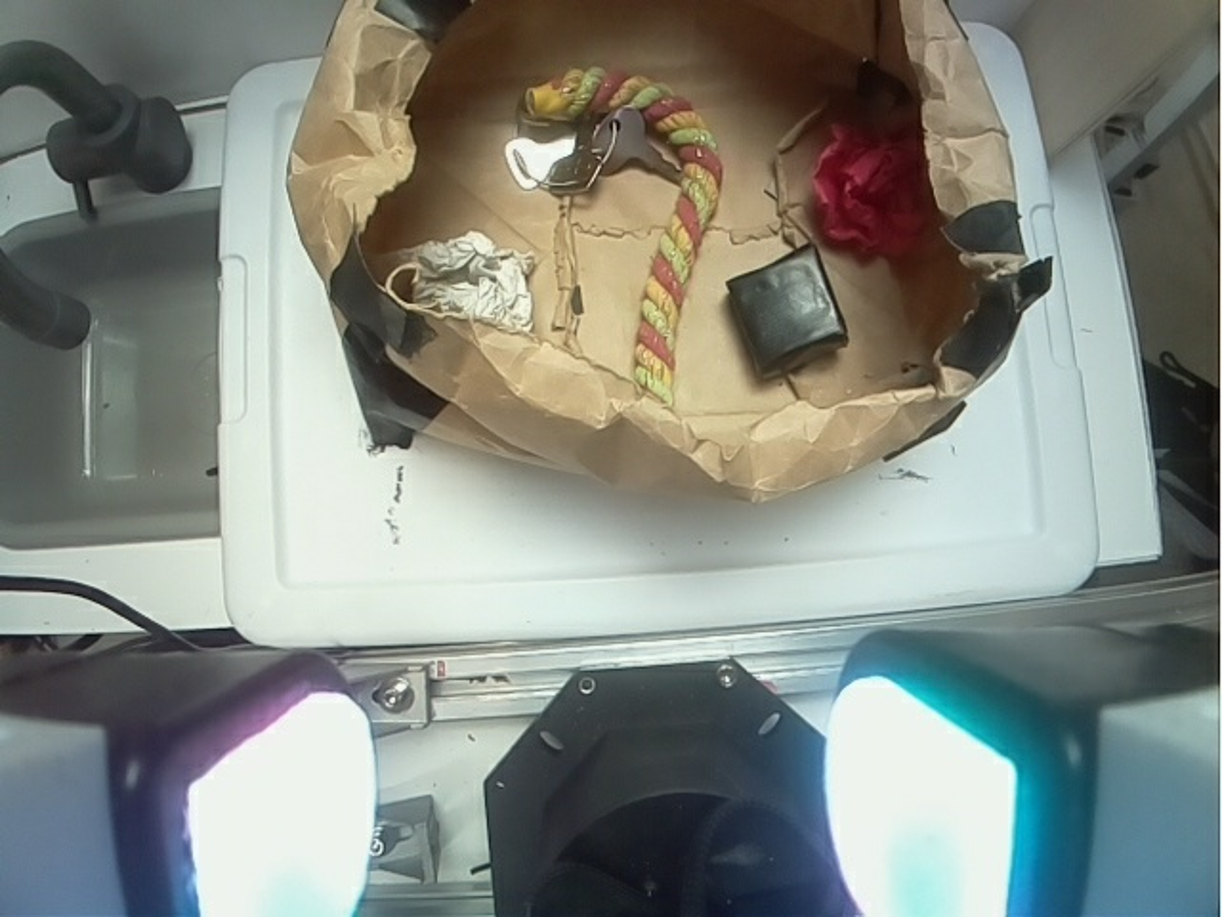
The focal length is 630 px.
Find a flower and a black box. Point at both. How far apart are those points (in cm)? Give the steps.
Flower: pixel (873, 188), depth ≈ 25.1 cm
Black box: pixel (787, 308), depth ≈ 26.3 cm
Difference across the image ≈ 5.8 cm
Depth difference = 26.3 − 25.1 = 1.2 cm
Distance = √(difference across the image² + depth difference²) = √(5.8² + 1.2²) = 5.9 cm
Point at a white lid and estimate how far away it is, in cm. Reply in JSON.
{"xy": [631, 545], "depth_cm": 28.2}
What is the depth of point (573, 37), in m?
0.28
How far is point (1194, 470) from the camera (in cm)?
27.7
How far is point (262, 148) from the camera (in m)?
0.30
